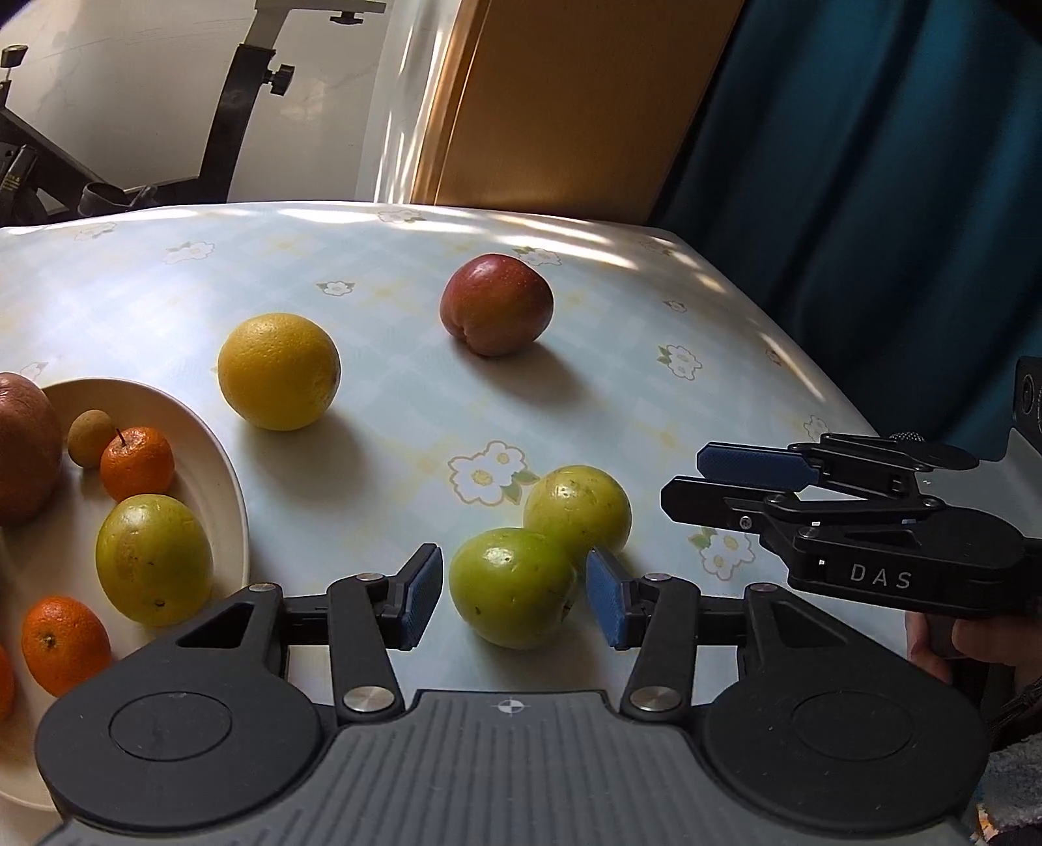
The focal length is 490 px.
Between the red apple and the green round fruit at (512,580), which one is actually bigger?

red apple

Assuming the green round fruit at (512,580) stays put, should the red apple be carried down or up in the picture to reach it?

down

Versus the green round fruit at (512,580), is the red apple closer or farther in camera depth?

farther

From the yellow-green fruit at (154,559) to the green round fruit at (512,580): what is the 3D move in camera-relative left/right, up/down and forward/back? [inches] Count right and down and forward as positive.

[+4.5, +0.4, +1.6]

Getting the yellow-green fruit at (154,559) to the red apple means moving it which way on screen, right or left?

right

